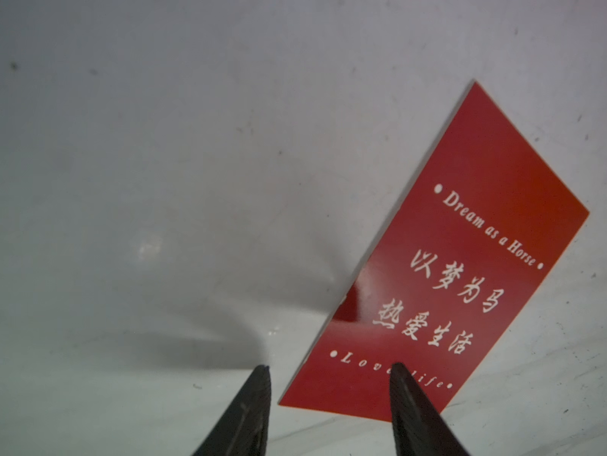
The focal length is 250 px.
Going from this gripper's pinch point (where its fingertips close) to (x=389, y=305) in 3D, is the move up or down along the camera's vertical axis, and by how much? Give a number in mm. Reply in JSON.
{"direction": "up", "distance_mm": 20}

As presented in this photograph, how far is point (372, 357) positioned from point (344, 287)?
41mm

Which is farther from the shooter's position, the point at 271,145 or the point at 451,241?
the point at 451,241

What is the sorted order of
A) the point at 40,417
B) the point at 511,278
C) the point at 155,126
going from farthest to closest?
the point at 511,278, the point at 40,417, the point at 155,126

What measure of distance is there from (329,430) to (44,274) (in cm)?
12.8

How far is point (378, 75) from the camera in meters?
0.07

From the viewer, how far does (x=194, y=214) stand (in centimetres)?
7.5

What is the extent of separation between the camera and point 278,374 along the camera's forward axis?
0.345ft

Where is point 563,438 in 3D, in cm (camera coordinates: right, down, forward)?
(23.5, 17.8, 21.3)

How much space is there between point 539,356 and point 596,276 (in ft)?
0.18

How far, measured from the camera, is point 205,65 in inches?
2.46

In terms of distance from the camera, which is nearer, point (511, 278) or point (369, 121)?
point (369, 121)

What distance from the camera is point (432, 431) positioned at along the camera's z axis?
0.215 ft

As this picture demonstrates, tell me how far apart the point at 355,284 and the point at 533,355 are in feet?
0.47

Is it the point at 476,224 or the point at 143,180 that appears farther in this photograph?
the point at 476,224

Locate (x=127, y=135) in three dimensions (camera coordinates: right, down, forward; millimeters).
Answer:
(-42, -21, 65)

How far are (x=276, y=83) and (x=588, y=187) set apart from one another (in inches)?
5.64

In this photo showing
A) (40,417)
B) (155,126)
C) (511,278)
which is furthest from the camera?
(511,278)

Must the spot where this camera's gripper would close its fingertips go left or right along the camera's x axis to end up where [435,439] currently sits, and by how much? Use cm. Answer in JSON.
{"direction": "right", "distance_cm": 2.7}

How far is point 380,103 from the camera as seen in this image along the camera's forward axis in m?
0.07

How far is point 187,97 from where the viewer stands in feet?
0.21

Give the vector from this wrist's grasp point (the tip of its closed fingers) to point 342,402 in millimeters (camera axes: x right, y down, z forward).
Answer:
(12, 28, 26)

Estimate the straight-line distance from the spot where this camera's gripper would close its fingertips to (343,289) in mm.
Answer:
30

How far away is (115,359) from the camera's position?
0.09 m

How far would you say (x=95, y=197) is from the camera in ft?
0.22

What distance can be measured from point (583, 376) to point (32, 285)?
314 mm

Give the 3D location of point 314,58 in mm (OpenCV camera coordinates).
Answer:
(3, -41, 66)
